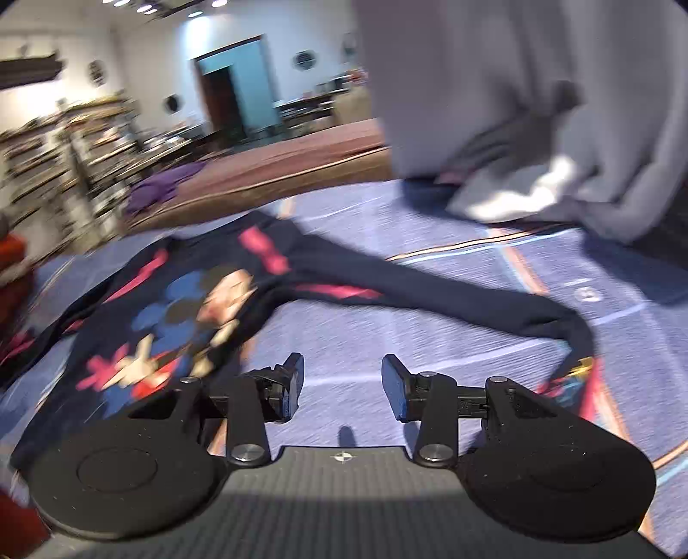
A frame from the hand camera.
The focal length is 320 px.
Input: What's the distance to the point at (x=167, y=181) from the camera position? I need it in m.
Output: 1.073 metres
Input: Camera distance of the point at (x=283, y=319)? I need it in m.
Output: 0.332 metres
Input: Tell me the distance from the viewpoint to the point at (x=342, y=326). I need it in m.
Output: 0.306 metres
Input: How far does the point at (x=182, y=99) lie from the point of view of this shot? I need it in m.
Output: 3.989 metres
